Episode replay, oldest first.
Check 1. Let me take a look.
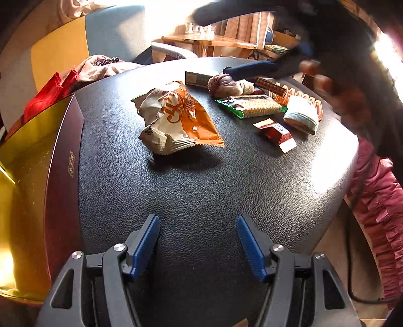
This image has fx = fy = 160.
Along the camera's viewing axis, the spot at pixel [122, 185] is 15 cm out.
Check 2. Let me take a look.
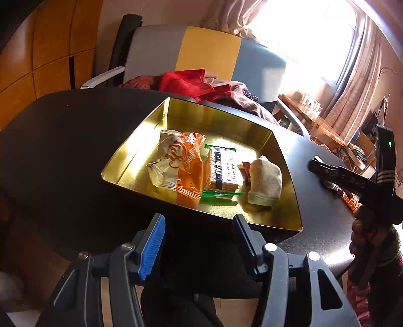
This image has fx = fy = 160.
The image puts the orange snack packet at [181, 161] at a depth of 21 cm.
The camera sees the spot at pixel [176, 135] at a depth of 22 cm.
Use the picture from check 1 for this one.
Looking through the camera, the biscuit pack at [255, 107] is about 21 cm away.
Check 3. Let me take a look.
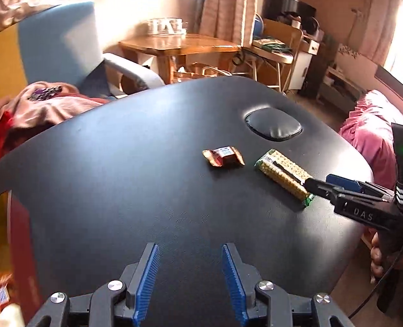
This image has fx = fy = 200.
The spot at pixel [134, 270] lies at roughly 8 cm from the camera.
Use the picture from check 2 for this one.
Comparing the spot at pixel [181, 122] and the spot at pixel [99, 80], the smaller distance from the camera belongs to the spot at pixel [181, 122].
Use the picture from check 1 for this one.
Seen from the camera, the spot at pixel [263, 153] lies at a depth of 18 cm.
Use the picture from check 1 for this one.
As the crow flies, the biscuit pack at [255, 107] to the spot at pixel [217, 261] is 21 cm.
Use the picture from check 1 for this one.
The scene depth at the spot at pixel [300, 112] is 20 cm.
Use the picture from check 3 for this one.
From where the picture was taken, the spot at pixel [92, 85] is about 78 cm away.
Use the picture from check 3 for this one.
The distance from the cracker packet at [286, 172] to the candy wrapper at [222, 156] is 10 cm.
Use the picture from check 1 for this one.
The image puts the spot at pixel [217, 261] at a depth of 11 cm.
